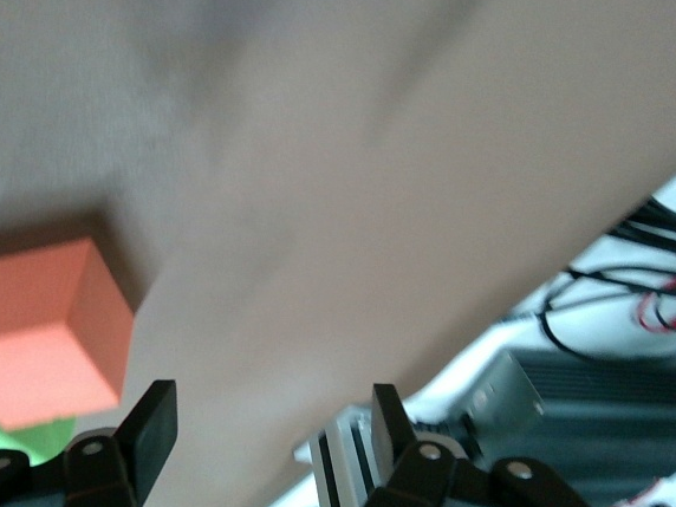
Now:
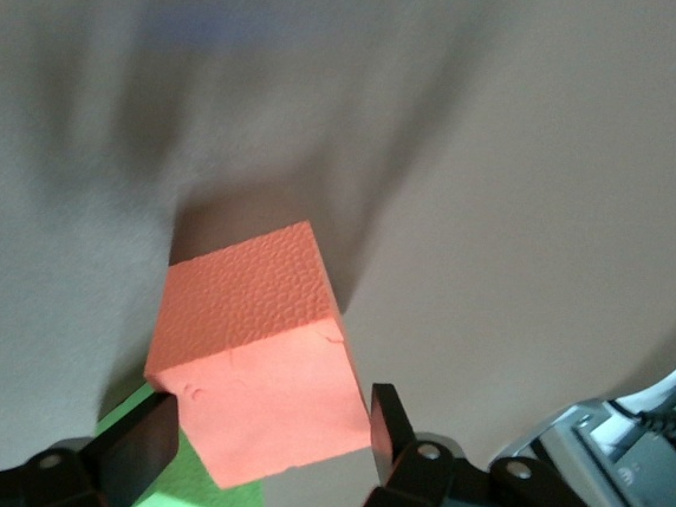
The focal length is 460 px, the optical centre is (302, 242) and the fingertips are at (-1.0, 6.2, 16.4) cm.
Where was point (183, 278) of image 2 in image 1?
out of view
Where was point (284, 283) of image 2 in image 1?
[48, 290]
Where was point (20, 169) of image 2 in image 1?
out of view
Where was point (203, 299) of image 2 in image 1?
out of view
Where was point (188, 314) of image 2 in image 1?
out of view
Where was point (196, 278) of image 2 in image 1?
out of view
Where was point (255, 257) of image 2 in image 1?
[41, 264]
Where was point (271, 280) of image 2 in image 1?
[41, 286]
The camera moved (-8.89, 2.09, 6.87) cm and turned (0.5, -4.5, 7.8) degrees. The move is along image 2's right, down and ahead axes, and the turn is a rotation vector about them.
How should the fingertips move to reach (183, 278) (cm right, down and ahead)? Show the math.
Same point in image 1: out of view, so can't triangulate
Estimated depth ≈ 17.1 cm
Right of the camera = (x − centre x) × depth ÷ focal length = (183 − 302) × 17.1 ÷ 460 = -4.4 cm
Down from the camera = (y − centre y) × depth ÷ focal length = (278 − 242) × 17.1 ÷ 460 = 1.3 cm
From the fingertips = (right, down, depth) − fingertips = (-4.4, 1.3, 17.1) − (-1.0, 6.2, 16.4) = (-3.4, -4.9, 0.7) cm
Between the fingers? no
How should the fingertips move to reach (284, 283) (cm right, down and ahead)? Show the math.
Same point in image 1: (48, 290)
Lens distortion: small
Without the rotation = (48, 290) rotated by (-0.5, 4.5, -7.8) degrees = (102, 323)
Parallax in x = 102 − 284 = -182 px
Pixels from centre = 102 − 302 = -200 px
Depth = (focal length × move right − pixels from centre × move ahead) ÷ parallax = (460 × (-8.89) − (-200) × 6.87) ÷ (-182) = (-4089.4 − (-1374)) ÷ (-182) = -2715.4 ÷ (-182) = 14.9 cm
Right of the camera = (x − centre x) × depth ÷ focal length = (284 − 302) × 14.9 ÷ 460 = -0.6 cm
Down from the camera = (y − centre y) × depth ÷ focal length = (283 − 242) × 14.9 ÷ 460 = 1.3 cm
From the fingertips = (right, down, depth) − fingertips = (-0.6, 1.3, 14.9) − (-1.0, 6.2, 16.4) = (0.4, -4.9, -1.5) cm
Between the fingers? no
